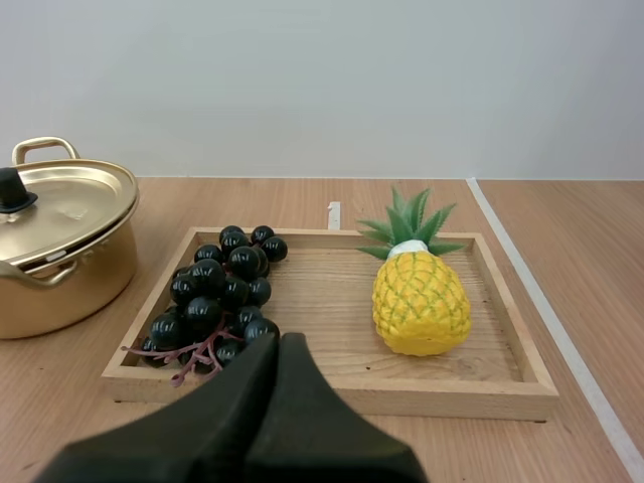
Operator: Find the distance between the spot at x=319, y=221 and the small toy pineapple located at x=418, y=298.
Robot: Close to 19.6cm.
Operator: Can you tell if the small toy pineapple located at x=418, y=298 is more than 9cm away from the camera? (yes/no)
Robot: yes
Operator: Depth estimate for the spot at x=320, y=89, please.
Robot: Its depth is about 41.5cm.
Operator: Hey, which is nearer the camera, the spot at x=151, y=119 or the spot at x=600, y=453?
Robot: The spot at x=600, y=453, by the look of it.
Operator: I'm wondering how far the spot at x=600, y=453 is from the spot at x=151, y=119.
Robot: My estimate is 49.2cm.
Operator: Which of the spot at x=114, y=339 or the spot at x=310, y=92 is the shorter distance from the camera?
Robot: Pretty sure it's the spot at x=114, y=339.
